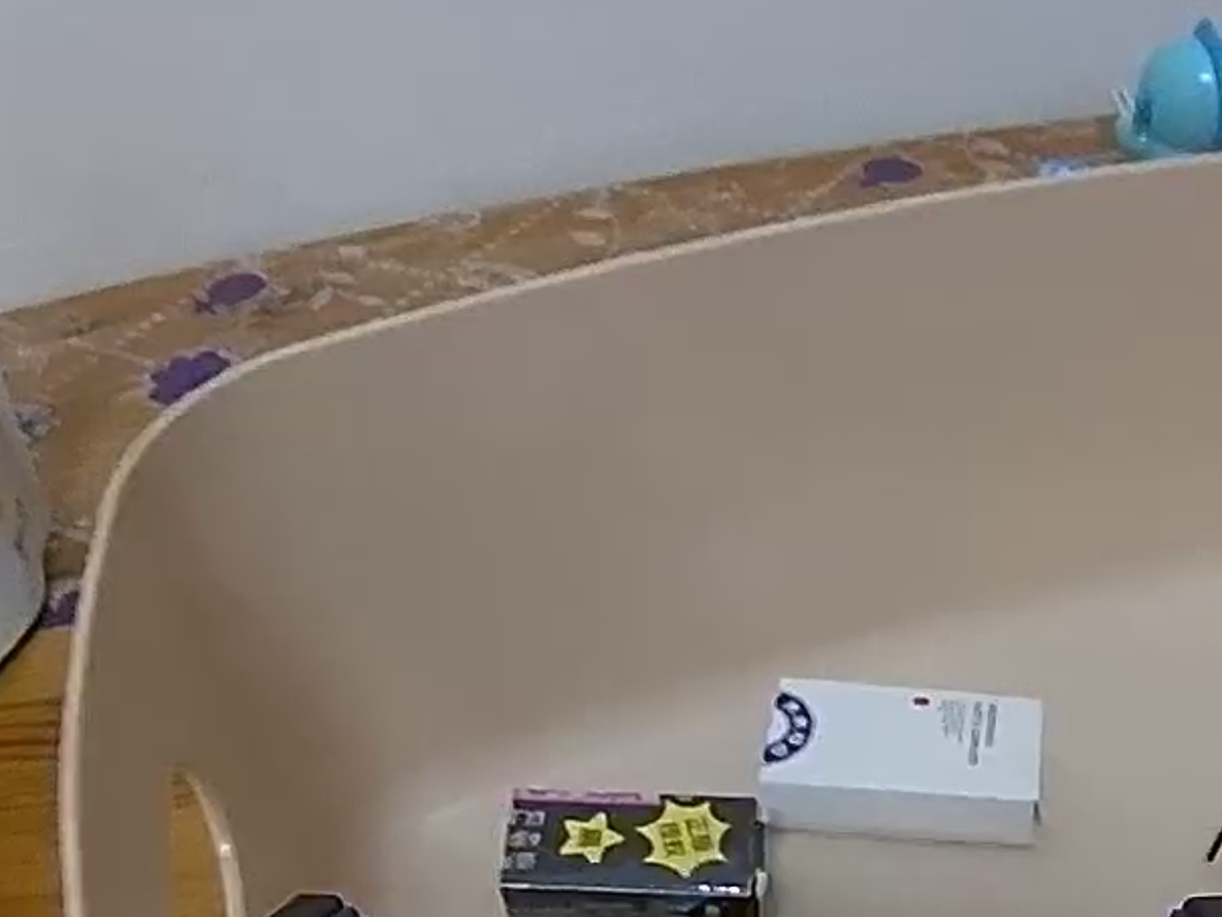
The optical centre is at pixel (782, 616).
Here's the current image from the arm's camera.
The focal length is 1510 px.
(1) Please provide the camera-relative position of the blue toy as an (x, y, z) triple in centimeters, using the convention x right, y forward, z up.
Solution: 15.0, 49.5, 16.3
